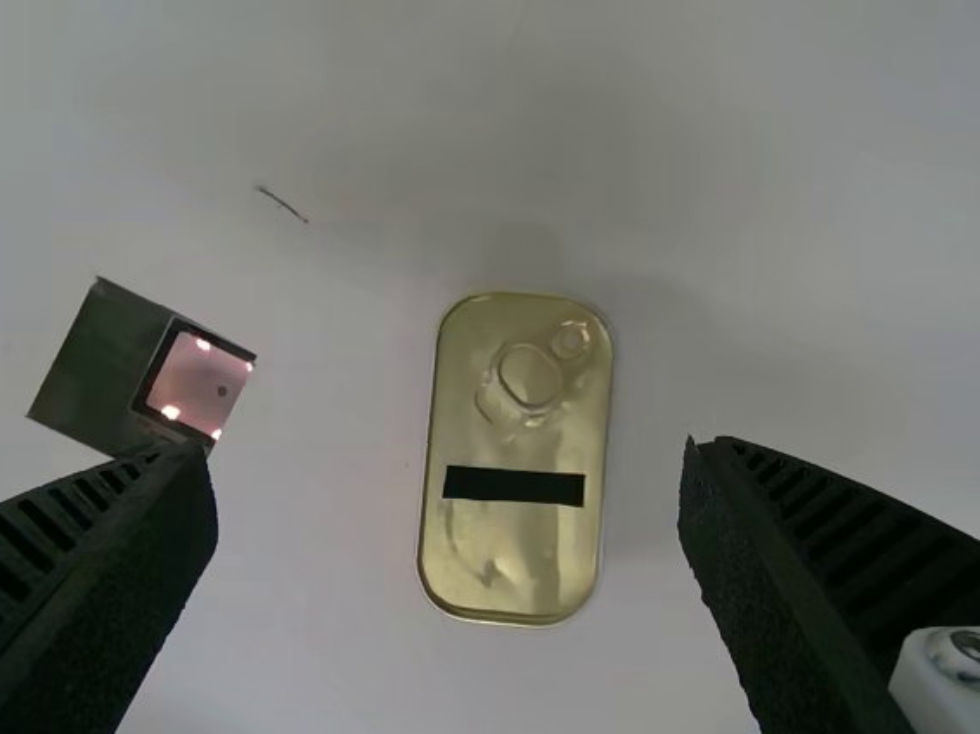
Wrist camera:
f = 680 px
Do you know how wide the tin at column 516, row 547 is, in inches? about 2.7 in
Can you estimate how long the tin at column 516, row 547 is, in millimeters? about 127 mm
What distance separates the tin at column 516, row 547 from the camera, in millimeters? about 258 mm
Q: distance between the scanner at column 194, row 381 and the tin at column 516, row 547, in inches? about 5.6 in
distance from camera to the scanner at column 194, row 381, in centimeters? about 26.6 cm
